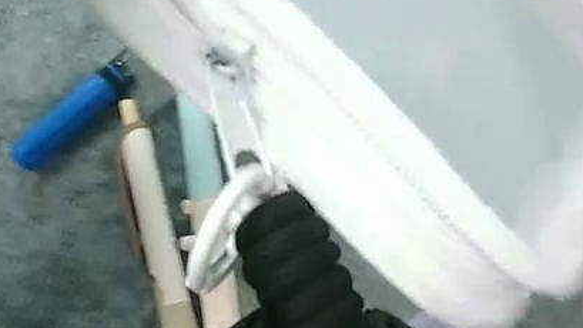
(1) Work out how long the blue pen cap is. I need it in cm. Number only.
Solution: 5.0
(2) What distance is there between the blue pen cap near (69, 120) and the beige pen near (161, 261) in cm? Number only.
Solution: 6.3
